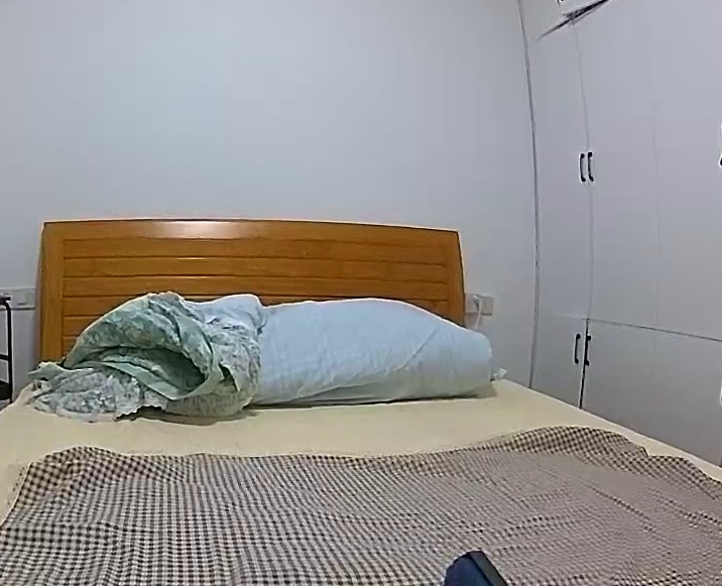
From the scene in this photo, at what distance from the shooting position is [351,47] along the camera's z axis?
8.693 ft

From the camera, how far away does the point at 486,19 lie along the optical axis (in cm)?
287.7

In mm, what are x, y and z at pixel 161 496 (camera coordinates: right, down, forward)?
(-309, 322, 907)

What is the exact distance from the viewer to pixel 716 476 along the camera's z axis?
3.931 feet

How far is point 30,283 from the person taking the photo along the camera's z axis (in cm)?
220.3

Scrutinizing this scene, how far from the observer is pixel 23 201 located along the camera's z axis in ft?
7.196

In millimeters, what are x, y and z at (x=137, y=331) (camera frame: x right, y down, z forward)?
(-569, 93, 1518)

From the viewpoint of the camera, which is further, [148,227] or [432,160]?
[432,160]

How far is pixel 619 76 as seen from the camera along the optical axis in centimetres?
224.9

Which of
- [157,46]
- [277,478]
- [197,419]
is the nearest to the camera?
[277,478]

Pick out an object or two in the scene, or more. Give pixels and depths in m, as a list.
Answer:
- pillow (372, 351): 1.901 m
- checked blanket (352, 559): 0.752 m
- crumpled green quilt (159, 356): 1.538 m

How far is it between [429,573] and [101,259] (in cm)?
194.2

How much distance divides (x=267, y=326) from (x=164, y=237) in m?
0.717

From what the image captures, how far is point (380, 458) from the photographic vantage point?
1.274 m

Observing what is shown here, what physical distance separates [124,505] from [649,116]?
86.04 inches

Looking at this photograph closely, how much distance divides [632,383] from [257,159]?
1730mm

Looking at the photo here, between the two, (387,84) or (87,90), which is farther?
(387,84)

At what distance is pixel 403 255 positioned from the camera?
2.658 meters
